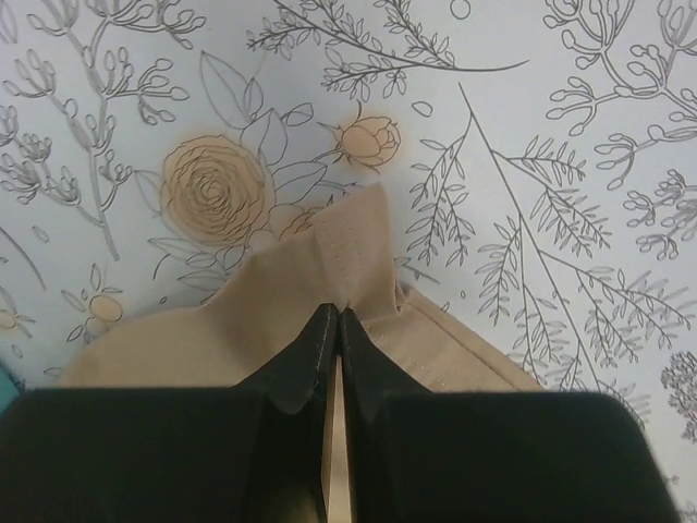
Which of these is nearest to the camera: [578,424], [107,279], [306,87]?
[578,424]

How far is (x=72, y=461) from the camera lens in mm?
31

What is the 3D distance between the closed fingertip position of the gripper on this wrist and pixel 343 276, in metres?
0.015

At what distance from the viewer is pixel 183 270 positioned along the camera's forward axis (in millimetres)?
159

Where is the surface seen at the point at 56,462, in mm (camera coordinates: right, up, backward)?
(-21, -14, -31)

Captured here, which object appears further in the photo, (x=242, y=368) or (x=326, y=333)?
(x=242, y=368)

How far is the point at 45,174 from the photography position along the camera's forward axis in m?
0.149

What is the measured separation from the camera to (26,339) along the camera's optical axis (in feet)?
0.560

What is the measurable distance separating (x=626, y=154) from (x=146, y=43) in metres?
0.160

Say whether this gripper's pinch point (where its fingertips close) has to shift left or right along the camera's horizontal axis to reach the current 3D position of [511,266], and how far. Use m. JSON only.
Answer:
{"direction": "right", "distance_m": 0.063}

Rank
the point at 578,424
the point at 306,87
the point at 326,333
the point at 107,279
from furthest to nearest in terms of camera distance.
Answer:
the point at 107,279
the point at 306,87
the point at 326,333
the point at 578,424

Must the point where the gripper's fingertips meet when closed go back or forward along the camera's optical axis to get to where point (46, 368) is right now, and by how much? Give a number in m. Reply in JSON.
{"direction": "forward", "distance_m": 0.026}

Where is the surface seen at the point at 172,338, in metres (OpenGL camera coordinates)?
(-0.065, -0.028, -0.165)

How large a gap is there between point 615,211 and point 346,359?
0.371ft

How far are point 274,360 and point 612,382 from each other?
145mm

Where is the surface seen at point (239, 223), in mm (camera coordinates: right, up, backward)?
(-36, 15, -152)

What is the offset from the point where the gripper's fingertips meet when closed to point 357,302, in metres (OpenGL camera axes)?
(0.008, 0.005, -0.006)

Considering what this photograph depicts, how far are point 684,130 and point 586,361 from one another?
0.287ft

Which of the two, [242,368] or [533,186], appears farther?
[242,368]

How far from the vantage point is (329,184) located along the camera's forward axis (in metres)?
0.147

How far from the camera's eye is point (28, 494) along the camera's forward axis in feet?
0.097

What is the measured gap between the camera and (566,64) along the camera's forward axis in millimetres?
132

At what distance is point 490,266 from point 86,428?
5.63 inches

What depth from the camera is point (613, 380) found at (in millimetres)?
168

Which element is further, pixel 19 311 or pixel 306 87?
pixel 19 311

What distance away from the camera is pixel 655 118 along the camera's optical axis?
13.6 cm

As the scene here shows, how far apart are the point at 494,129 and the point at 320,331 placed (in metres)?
0.087
